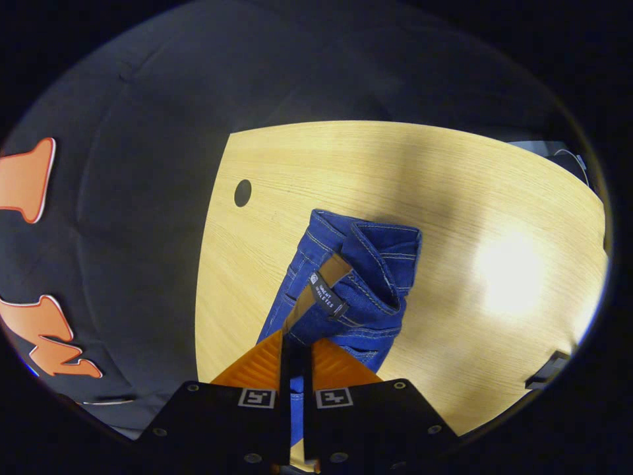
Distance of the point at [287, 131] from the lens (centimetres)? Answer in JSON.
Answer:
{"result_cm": 29.4}
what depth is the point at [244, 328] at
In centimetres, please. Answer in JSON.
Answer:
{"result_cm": 34.1}
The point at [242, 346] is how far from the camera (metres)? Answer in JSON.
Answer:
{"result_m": 0.349}
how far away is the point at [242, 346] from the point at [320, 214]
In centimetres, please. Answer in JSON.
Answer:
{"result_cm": 33.3}
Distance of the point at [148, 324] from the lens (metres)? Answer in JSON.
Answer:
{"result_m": 0.348}
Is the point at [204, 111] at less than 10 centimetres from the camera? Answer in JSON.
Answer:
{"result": false}
